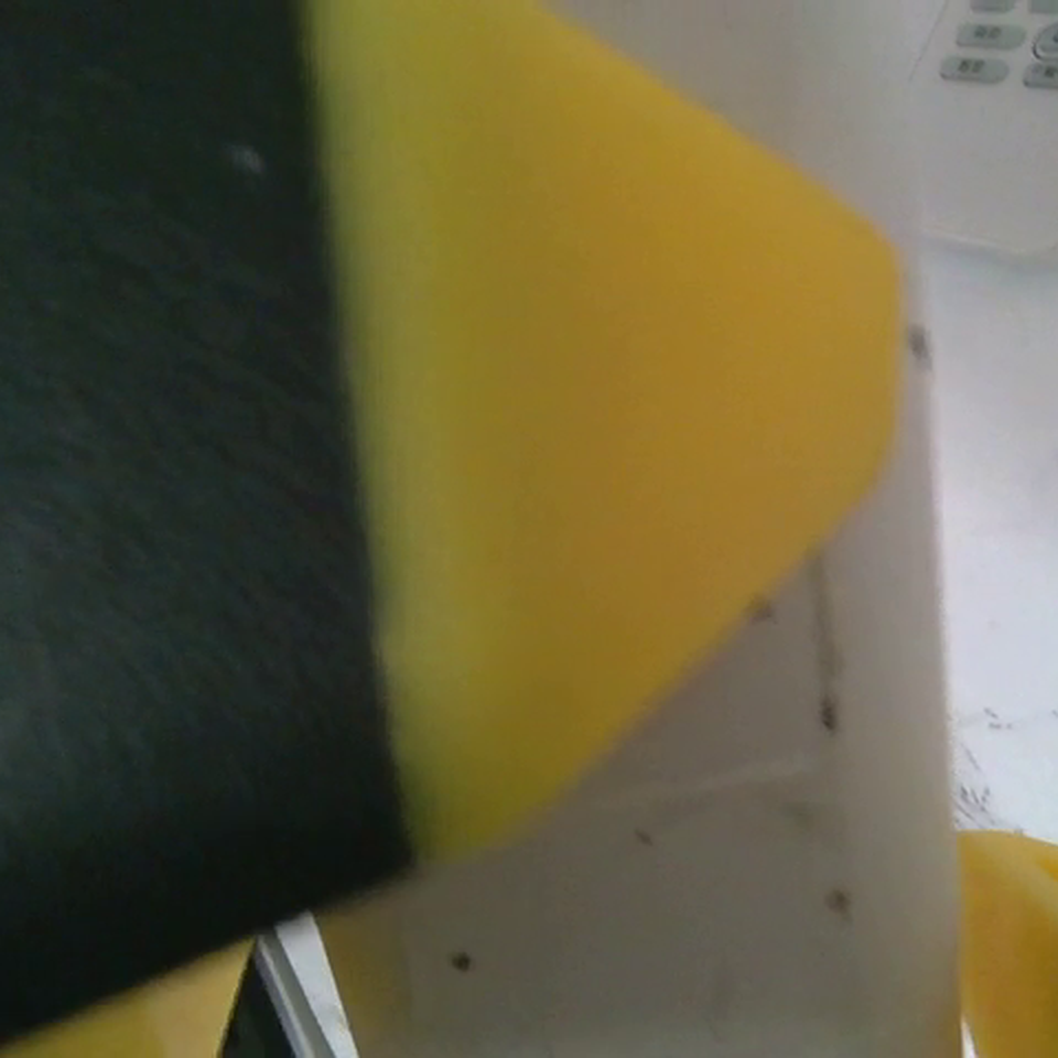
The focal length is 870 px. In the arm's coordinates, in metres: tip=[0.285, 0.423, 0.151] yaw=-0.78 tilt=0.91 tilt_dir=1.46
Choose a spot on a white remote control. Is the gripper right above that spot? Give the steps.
White remote control: pixel (1034, 89)
Going straight down, the gripper lands at: (974, 807)
Offset right in the image ≈ 0.035 m
Offset up in the image ≈ 0.157 m
Image right, in the arm's axes = (cos(yaw), sin(yaw)) = (cos(-0.78), sin(-0.78)) = (0.711, -0.703)
Image up, in the arm's axes = (-sin(yaw), cos(yaw)) = (0.703, 0.711)
Move = offset right * image right + offset up * image up = 0.035 * (0.711, -0.703) + 0.157 * (0.703, 0.711) = (0.135, 0.087) m
New position = tip + move = (0.285, 0.423) + (0.135, 0.087) = (0.420, 0.510) m
Distance to move = sqrt(0.135^2 + 0.087^2) = 0.161 m
Lined up (within 0.02 m)? 0.161 >= 0.02, so no
